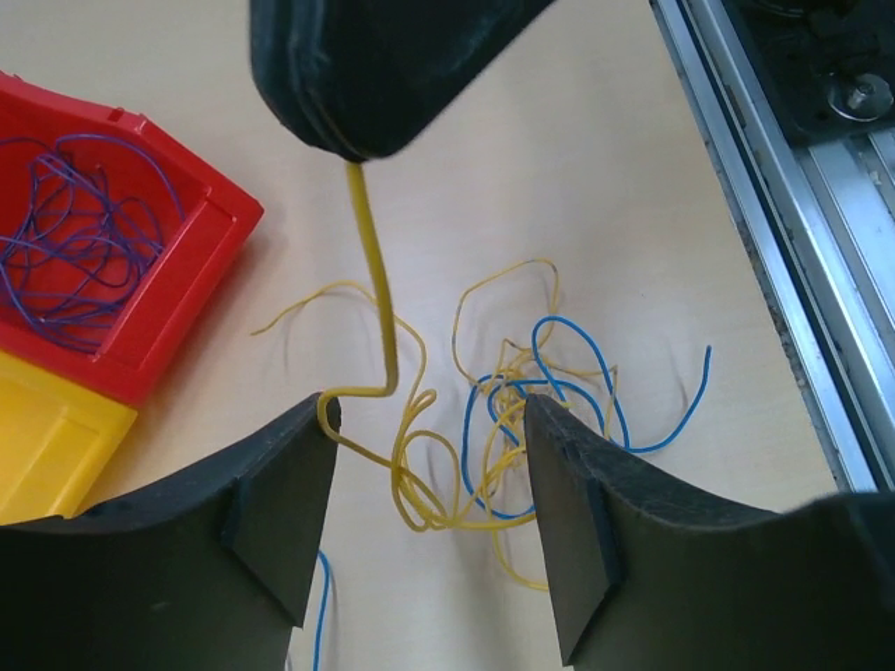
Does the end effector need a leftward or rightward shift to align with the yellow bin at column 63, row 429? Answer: Left.
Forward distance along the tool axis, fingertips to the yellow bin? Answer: About 43 mm.
